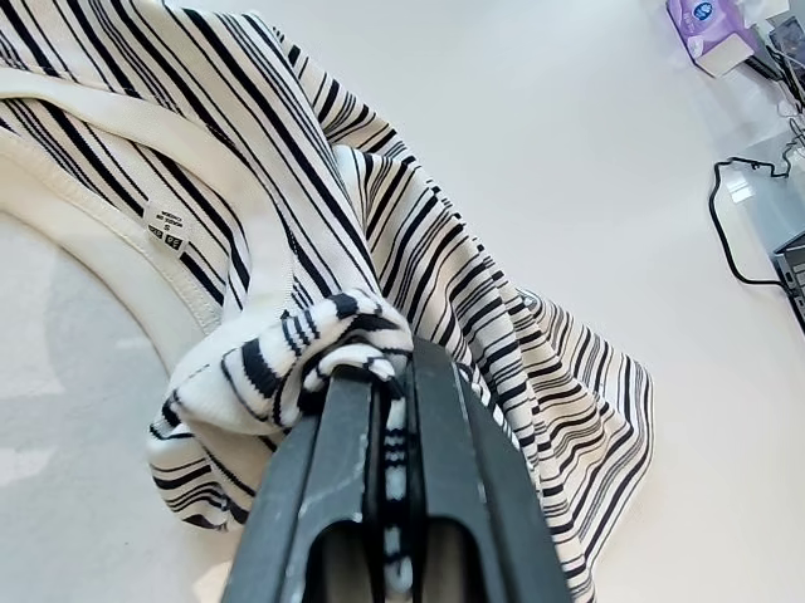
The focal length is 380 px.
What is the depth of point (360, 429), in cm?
6.2
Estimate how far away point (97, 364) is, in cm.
12.2
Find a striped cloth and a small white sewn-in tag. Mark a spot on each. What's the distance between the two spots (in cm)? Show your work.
Striped cloth: pixel (418, 256), depth ≈ 14.5 cm
Small white sewn-in tag: pixel (169, 225), depth ≈ 13.3 cm
Offset across the image ≈ 8.7 cm
Depth offset = 14.5 - 13.3 = 1.2 cm
Total distance = sqrt(offset across the image^2 + depth offset^2) = sqrt(8.7^2 + 1.2^2) = 8.8 cm
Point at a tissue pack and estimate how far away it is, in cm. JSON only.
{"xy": [720, 43], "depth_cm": 58.4}
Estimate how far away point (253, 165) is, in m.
0.134
